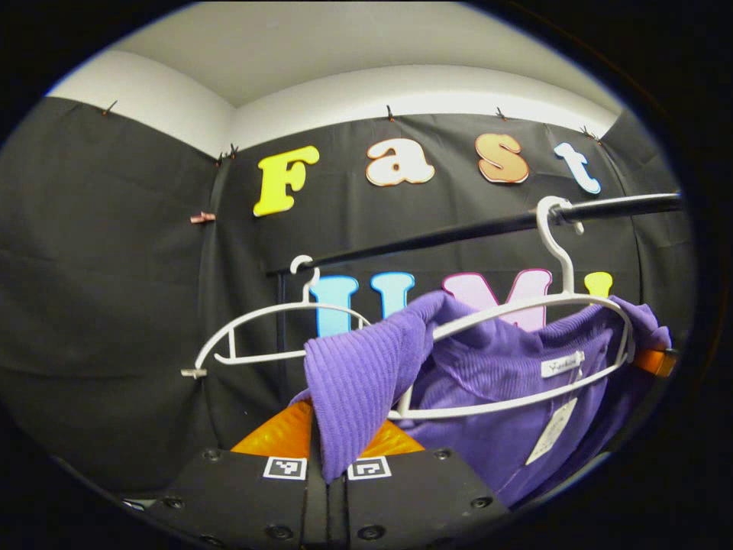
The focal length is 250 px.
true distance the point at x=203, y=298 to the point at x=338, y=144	89.0 cm
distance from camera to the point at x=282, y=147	91.8 cm
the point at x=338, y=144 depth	84.7 cm
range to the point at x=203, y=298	81.2 cm
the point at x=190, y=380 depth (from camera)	67.8 cm
